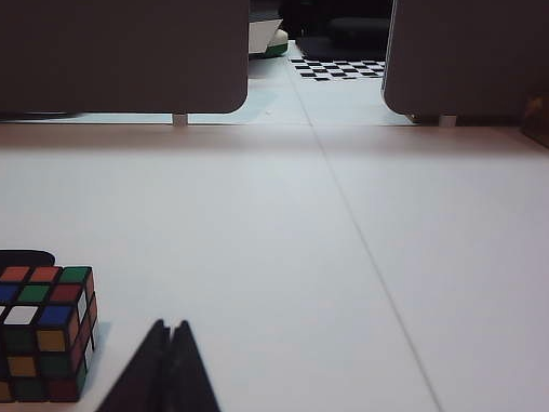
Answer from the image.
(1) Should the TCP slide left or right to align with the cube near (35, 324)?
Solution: Left
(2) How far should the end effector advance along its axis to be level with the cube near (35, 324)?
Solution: 4.7 inches
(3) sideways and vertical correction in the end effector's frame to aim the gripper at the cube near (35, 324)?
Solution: Left: 3.8 inches, then down: 5.7 inches
